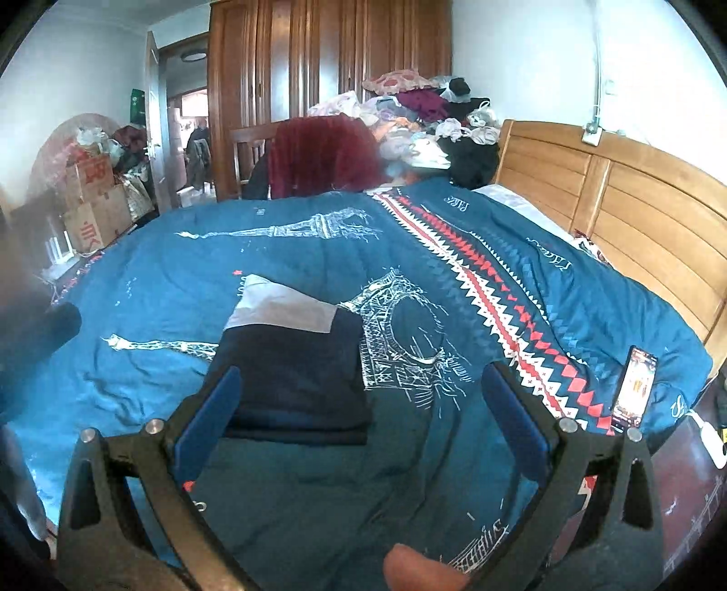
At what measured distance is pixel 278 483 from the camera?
0.28m

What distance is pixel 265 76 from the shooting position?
1.60 meters

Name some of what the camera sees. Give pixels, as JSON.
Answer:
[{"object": "smooth wooden headboard", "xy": [636, 213]}, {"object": "phone", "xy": [634, 391]}]

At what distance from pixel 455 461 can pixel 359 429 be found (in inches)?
5.44

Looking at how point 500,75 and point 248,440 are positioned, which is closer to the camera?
point 248,440

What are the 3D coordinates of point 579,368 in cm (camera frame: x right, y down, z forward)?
(40.4, 14.5, 37.5)

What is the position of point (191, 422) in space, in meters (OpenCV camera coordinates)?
(-0.052, 0.041, 0.069)

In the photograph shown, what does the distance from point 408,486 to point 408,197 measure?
1227 millimetres

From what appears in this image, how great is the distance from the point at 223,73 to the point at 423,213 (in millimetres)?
1961

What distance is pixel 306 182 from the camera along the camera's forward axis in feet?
5.13

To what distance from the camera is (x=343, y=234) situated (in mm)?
915

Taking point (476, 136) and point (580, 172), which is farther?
point (476, 136)

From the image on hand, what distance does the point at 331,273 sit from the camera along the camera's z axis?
2.315ft

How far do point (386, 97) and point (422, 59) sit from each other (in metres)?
0.64

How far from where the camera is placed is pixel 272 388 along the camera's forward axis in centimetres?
38.2

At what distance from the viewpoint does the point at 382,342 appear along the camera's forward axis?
0.51 m

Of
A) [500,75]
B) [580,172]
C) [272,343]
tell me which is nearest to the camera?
[272,343]

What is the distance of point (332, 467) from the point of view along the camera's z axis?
0.31 meters
